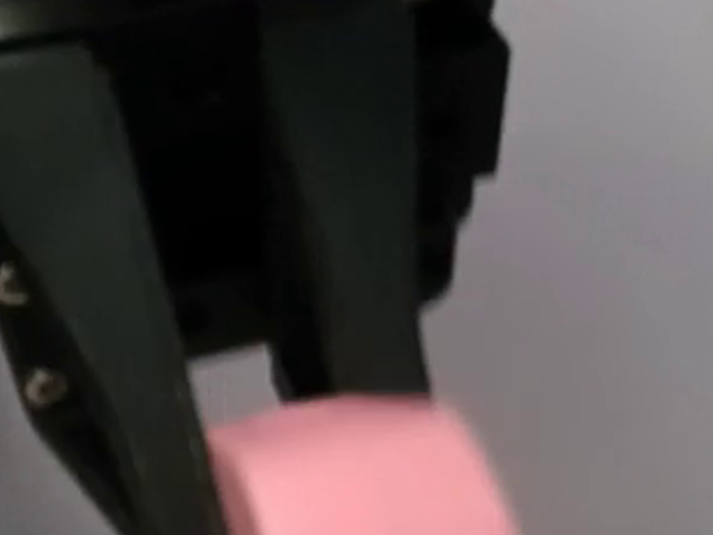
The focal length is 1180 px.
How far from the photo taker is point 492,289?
602mm

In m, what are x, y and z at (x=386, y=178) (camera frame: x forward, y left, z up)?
(0.127, -0.003, 0.010)

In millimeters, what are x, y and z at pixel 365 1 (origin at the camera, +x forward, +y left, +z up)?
(138, -1, 32)

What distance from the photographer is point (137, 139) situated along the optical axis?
146 millimetres

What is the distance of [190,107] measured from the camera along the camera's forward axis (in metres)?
0.146

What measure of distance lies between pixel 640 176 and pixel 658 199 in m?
0.016

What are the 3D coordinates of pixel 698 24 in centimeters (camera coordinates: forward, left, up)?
(54.8, -16.4, 11.7)

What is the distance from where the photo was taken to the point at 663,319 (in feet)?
2.003

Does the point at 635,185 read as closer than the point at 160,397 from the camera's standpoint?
No

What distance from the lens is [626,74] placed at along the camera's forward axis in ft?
1.832

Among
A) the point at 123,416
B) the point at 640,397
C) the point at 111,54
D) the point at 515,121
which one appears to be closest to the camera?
the point at 123,416

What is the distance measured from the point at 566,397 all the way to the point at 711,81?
18.5cm

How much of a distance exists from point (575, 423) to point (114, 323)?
544mm

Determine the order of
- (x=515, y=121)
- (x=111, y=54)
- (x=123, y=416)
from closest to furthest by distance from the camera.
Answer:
(x=123, y=416) < (x=111, y=54) < (x=515, y=121)

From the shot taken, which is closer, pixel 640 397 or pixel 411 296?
pixel 411 296

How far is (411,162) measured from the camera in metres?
0.129

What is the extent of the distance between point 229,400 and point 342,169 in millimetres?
509

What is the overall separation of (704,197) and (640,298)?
0.063 m

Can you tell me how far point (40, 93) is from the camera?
0.127m

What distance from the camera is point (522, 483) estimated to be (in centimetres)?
65.1

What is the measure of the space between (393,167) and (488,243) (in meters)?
0.469

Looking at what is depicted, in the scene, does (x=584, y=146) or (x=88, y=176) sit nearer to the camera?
(x=88, y=176)

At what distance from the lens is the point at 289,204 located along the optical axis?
0.130 meters
